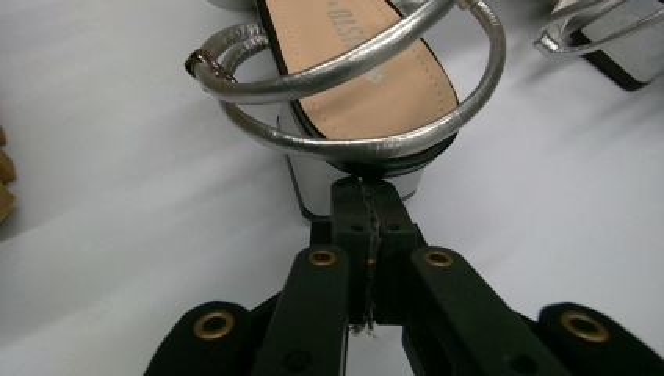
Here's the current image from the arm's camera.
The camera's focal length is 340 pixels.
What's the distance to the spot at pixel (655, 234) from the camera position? Looks like 15.8 centimetres.
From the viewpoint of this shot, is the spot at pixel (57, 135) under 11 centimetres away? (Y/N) N
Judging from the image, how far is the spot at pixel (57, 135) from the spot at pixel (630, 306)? Straight line: 25.5 centimetres.
